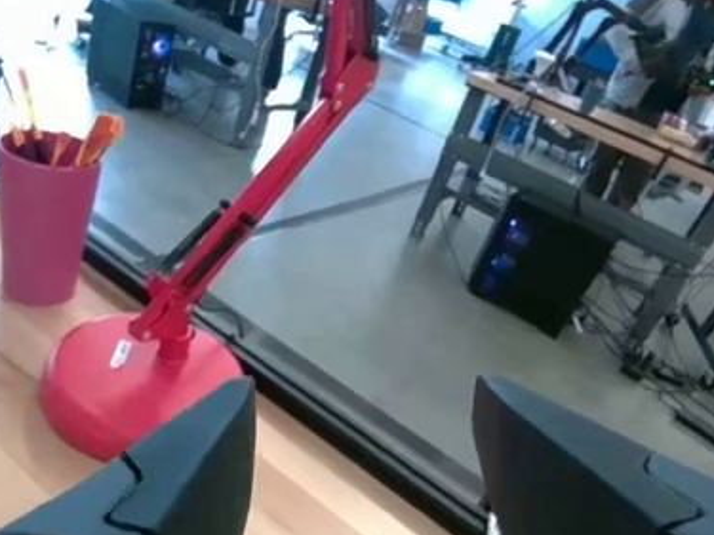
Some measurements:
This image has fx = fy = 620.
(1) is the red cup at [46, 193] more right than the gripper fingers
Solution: nope
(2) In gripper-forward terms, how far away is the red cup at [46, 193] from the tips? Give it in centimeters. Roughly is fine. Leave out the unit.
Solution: 37
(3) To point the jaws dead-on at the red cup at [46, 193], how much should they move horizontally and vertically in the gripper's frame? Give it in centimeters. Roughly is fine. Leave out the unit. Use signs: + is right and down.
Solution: [-22, 3]
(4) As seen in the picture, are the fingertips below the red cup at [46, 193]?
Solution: yep
